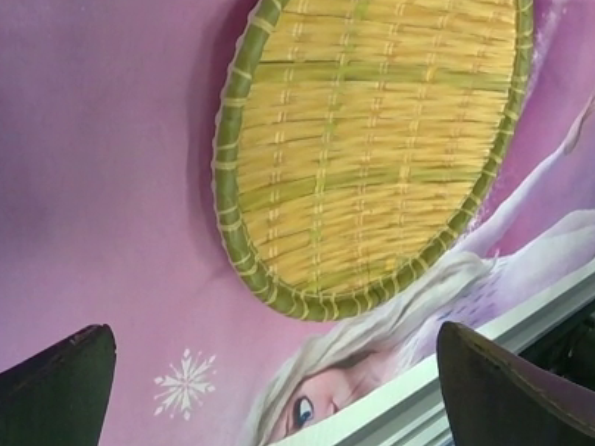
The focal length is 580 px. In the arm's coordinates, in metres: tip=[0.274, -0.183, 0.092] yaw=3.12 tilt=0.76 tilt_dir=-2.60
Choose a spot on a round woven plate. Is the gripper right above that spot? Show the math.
Round woven plate: at (382, 65)
Spot straight below the gripper: (143, 242)
Offset right in the image ≈ 0.109 m
Offset up in the image ≈ 0.047 m
Image right, in the arm's axes = (cos(yaw), sin(yaw)) = (cos(3.12), sin(3.12)) = (-1.000, 0.022)
Image up, in the arm's axes = (-sin(yaw), cos(yaw)) = (-0.022, -1.000)
Move = offset right · image right + offset up · image up = 0.109 · (-1.000, 0.022) + 0.047 · (-0.022, -1.000) = (-0.110, -0.045) m
Goal = tip + move = (0.274, -0.183) + (-0.110, -0.045) = (0.164, -0.228) m
Length of the move = √((-0.110)² + (-0.045)²) = 0.119 m
Lined up (within 0.02 m)? 0.119 ≥ 0.02, so no
